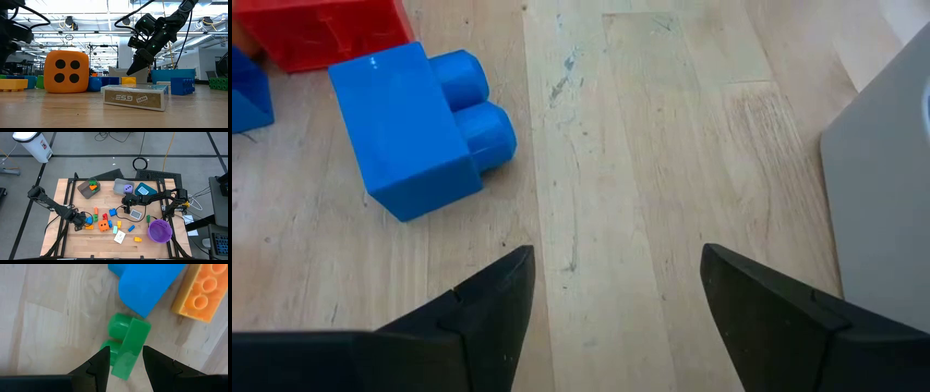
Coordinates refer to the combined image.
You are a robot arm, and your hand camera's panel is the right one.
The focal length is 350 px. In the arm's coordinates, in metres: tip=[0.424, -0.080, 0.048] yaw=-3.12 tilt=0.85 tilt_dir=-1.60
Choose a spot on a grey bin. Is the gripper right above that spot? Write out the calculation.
Grey bin: pixel (886, 173)
Where the gripper would land: (602, 288)
Offset right in the image ≈ 0.108 m
Offset up in the image ≈ 0.038 m
Image right, in the arm's axes = (cos(yaw), sin(yaw)) = (cos(-3.12), sin(-3.12)) = (-1.000, -0.022)
Image up, in the arm's axes = (-sin(yaw), cos(yaw)) = (0.022, -1.000)
Move = offset right × image right + offset up × image up = 0.108 × (-1.000, -0.022) + 0.038 × (0.022, -1.000) = (-0.107, -0.040) m
Goal = tip + move = (0.424, -0.080) + (-0.107, -0.040) = (0.317, -0.120) m
Distance to move = √((-0.107)² + (-0.040)²) = 0.114 m
Lined up (within 0.02 m)? 0.114 ≥ 0.02, so no
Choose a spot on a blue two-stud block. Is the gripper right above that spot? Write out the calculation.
Blue two-stud block: pixel (419, 124)
Where the gripper would land: (602, 288)
Offset right in the image ≈ -0.074 m
Offset up in the image ≈ 0.053 m
Image right, in the arm's axes = (cos(yaw), sin(yaw)) = (cos(-3.12), sin(-3.12)) = (-1.000, -0.022)
Image up, in the arm's axes = (-sin(yaw), cos(yaw)) = (0.022, -1.000)
Move = offset right × image right + offset up × image up = -0.074 × (-1.000, -0.022) + 0.053 × (0.022, -1.000) = (0.075, -0.051) m
Goal = tip + move = (0.424, -0.080) + (0.075, -0.051) = (0.499, -0.131) m
Distance to move = √(0.075² + (-0.051)²) = 0.091 m
Lined up (within 0.02 m)? 0.091 ≥ 0.02, so no
